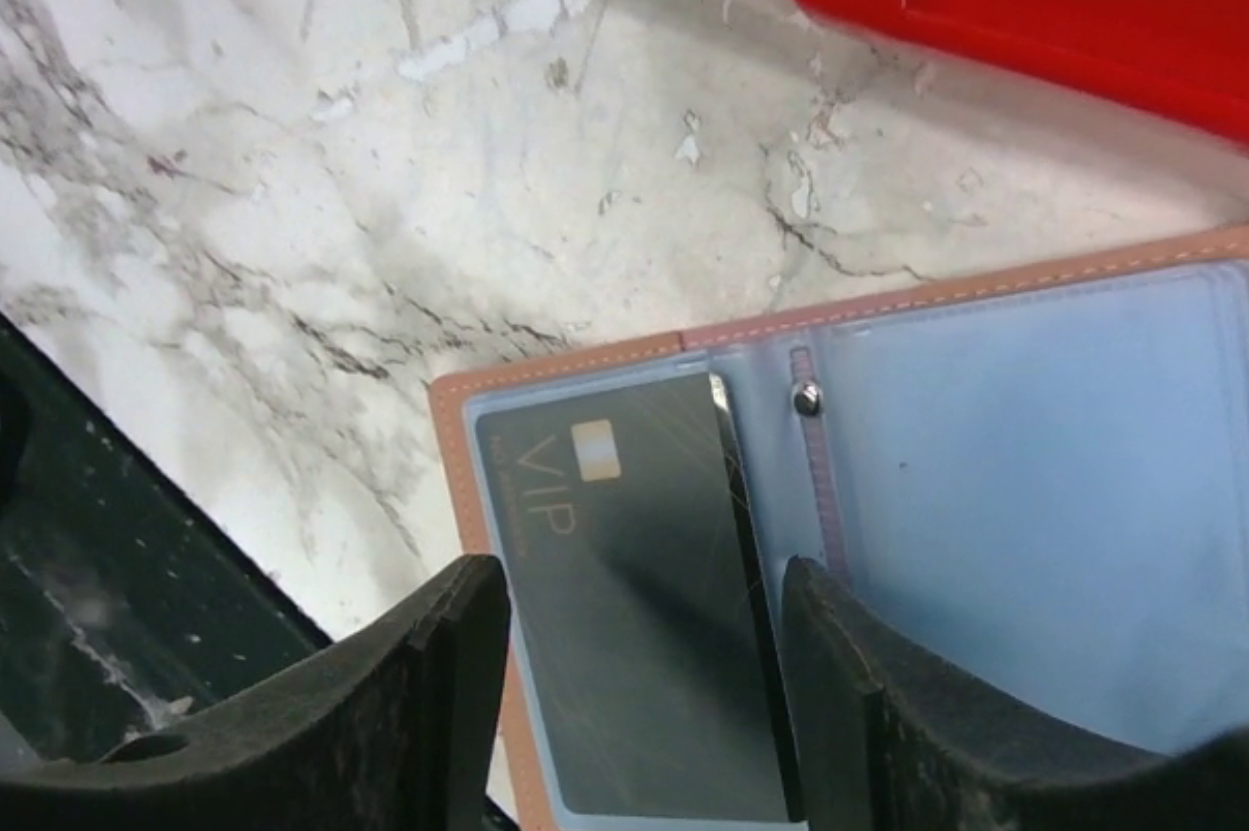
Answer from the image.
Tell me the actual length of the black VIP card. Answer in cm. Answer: Approx. 8.8 cm
